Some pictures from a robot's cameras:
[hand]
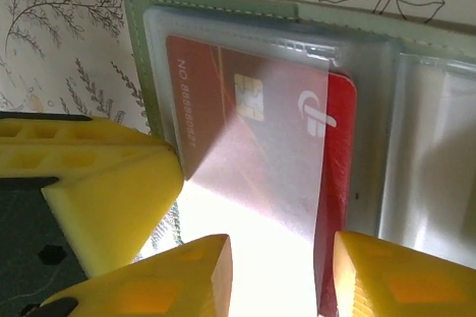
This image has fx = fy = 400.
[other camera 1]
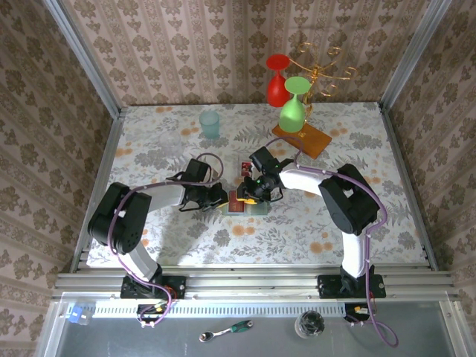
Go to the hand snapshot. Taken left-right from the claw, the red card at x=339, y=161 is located 0.012 m to the right.
